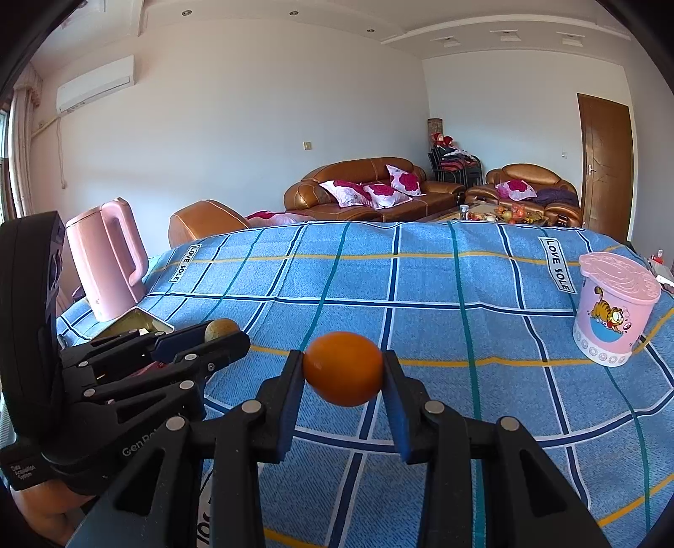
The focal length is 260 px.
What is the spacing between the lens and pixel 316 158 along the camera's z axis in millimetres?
2611

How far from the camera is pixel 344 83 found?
2.445 meters

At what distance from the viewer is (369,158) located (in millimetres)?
3045

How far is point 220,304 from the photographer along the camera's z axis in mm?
334

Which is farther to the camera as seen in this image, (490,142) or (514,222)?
(490,142)

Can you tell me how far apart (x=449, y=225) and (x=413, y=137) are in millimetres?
3956

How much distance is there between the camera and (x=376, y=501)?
11.2cm

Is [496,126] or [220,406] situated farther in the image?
[496,126]

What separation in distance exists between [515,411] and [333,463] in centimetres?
13.5

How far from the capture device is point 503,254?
0.927 feet

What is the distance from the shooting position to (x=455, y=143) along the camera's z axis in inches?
135.66

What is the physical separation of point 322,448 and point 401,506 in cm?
6.7

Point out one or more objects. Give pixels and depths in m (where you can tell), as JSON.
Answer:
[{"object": "lidded pink tub", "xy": [613, 310]}, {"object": "pink kettle", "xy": [108, 261]}, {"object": "orange", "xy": [343, 368], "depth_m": 0.102}]

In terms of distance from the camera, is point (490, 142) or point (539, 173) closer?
point (539, 173)

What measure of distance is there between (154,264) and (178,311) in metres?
0.272

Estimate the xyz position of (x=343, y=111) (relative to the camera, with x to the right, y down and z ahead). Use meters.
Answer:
(0.041, -2.172, 2.594)

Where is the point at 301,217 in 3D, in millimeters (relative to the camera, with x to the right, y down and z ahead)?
(-246, -463, 1587)

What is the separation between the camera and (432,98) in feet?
10.823
